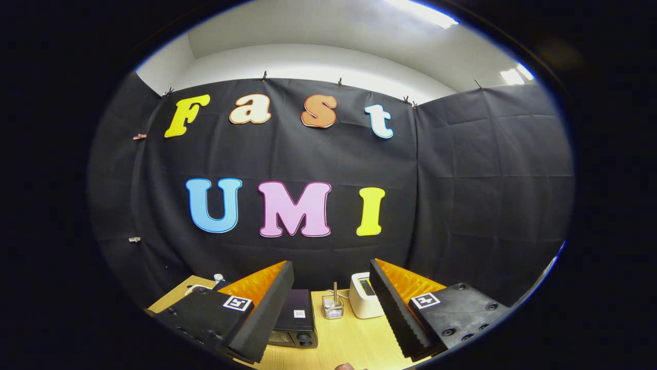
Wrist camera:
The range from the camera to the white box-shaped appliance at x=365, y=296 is 495 millimeters.
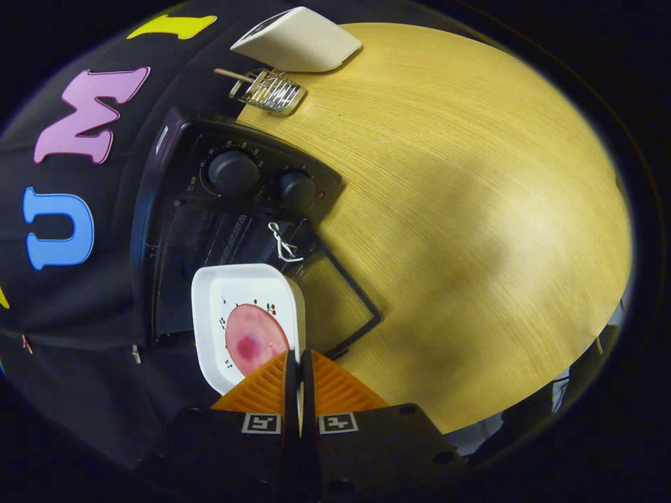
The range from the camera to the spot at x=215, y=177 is 133 millimeters.
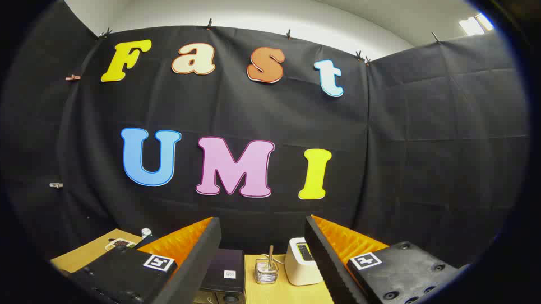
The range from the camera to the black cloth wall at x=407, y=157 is 811 millimeters.
